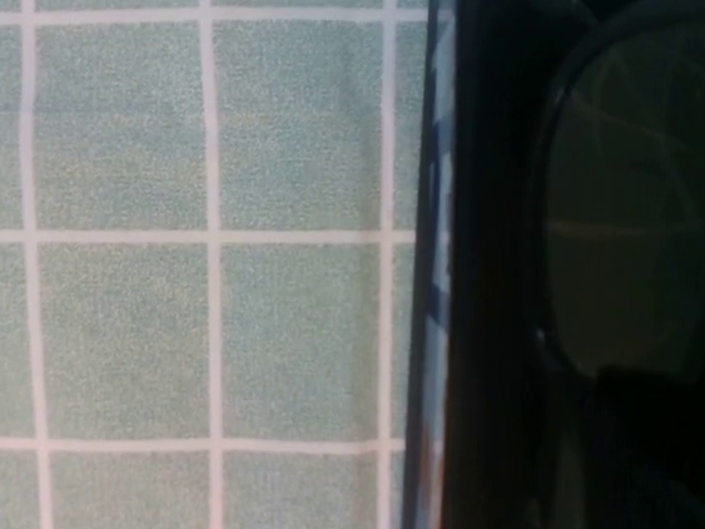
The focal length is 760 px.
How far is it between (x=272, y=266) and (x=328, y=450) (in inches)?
1.97

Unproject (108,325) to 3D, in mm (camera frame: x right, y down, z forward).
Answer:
(-63, 16, 195)

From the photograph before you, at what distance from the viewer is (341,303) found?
0.639 ft

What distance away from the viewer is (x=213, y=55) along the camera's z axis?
0.192 metres

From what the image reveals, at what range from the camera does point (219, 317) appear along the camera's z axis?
195 mm

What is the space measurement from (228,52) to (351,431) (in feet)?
0.331

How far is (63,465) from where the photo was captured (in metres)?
0.196

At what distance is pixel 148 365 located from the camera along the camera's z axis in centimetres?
19.5

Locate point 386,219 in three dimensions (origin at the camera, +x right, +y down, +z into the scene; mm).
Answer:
(8, -11, 190)

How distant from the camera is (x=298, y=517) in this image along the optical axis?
0.642 ft

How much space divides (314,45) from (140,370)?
93 millimetres

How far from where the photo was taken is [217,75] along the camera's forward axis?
0.192 m

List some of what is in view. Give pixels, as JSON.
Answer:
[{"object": "case wall", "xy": [476, 278]}, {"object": "black glasses", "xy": [626, 217]}]

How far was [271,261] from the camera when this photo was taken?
195 mm
